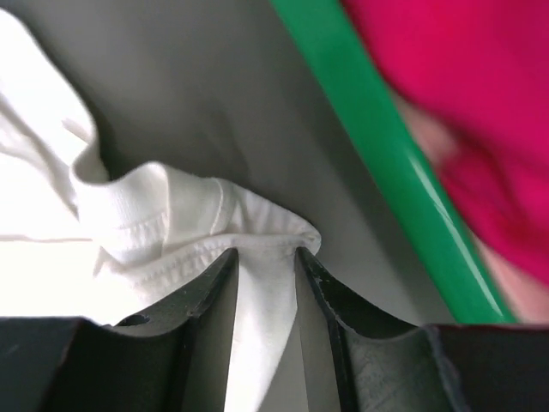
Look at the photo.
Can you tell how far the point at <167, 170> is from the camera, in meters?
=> approx. 0.139 m
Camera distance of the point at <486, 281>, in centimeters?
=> approx. 7.7 cm
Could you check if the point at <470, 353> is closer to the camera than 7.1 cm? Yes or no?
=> yes
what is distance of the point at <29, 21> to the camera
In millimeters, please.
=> approx. 151 mm
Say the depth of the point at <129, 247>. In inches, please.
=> approx. 5.9 in
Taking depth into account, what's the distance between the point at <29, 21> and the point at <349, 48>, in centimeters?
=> approx. 15.7 cm
